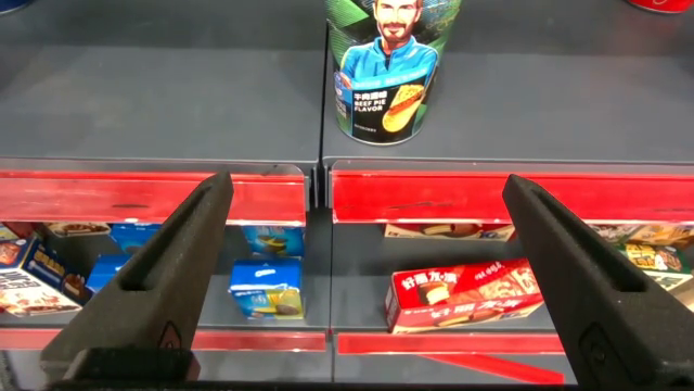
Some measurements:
### what is the distance from camera to the surface at (644, 144) minus the distance to the surface at (64, 369)
Taking the surface at (64, 369) as the reference, the surface at (644, 144) is farther away by 19.4 centimetres.

### How far off is the green can at (393, 65) from whoever took this picture?
The camera is separated from the green can at (393, 65) by 20.6 centimetres.

### depth from camera for the surface at (632, 138)
The depth of the surface at (632, 138) is 25.8 centimetres.

### Tell me the distance between the surface at (64, 369) and the surface at (671, 22).
The straight-line distance between the surface at (64, 369) and the surface at (671, 22) is 50.3 centimetres.

### I need the actual distance from the green can at (393, 65) to the surface at (311, 352), not the on-screen one.
The actual distance between the green can at (393, 65) and the surface at (311, 352) is close to 54.6 centimetres.

### Estimate the distance between the camera and the surface at (40, 23).
The surface at (40, 23) is at a depth of 35.3 centimetres.

### Q: distance between the surface at (632, 138) and the surface at (644, 144)?
Measured in 3D, the distance from the surface at (632, 138) to the surface at (644, 144) is 0.9 centimetres.

### Let me know the depth of the surface at (473, 281).
The range from the camera to the surface at (473, 281) is 51.1 centimetres.

